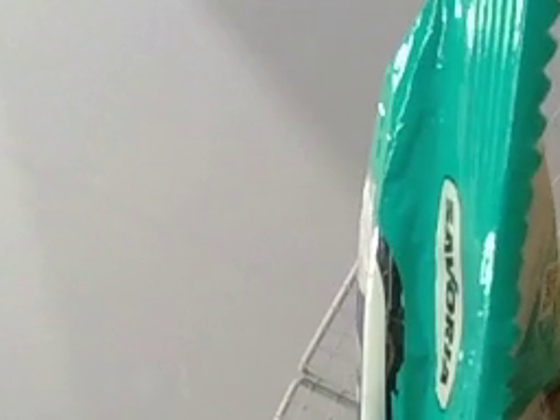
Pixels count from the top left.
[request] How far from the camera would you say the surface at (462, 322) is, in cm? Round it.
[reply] 8cm
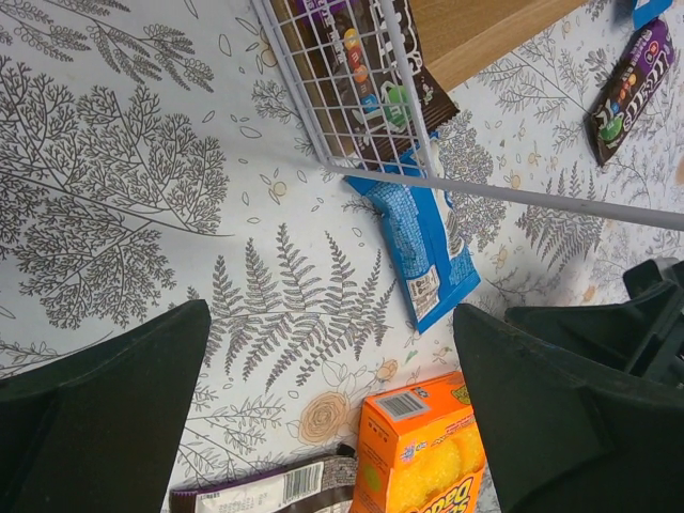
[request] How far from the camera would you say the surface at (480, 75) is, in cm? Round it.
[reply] 27cm
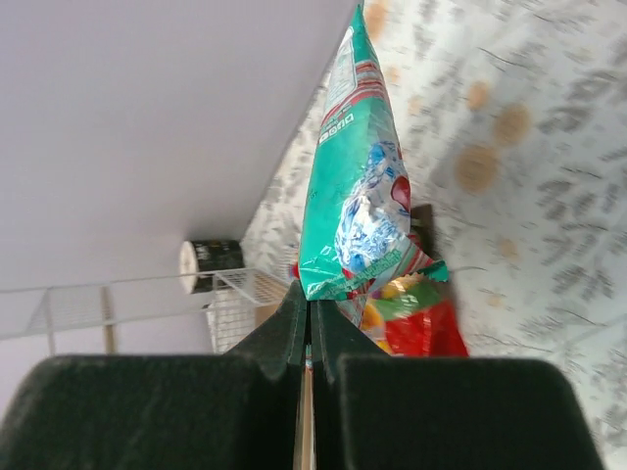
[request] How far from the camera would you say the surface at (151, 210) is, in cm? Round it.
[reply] 65cm
